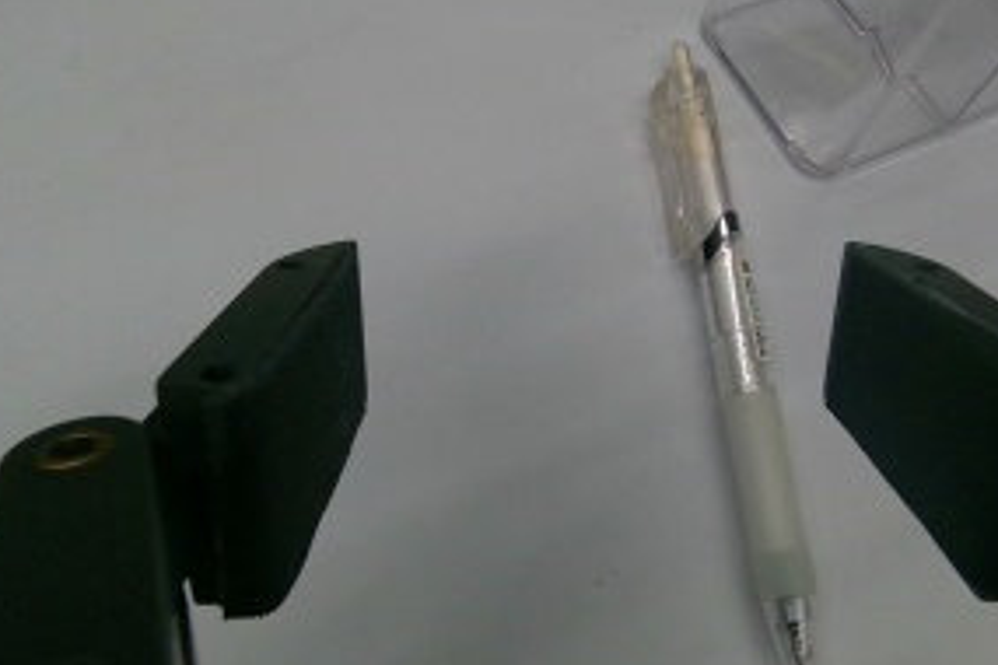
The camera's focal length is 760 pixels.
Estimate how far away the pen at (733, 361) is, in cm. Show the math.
Physical size ≈ 1.2 cm
Edge pixels: (712, 367), (767, 354)
Size in pixels = √((767 - 712)² + (367 - 354)²) = 57 px
Distance from the camera = focal length · physical size / size in pixels = 760 · 1.2 / 57 = 16.0 cm
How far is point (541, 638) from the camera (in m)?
0.14
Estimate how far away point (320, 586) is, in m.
0.15
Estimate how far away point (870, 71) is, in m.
0.18
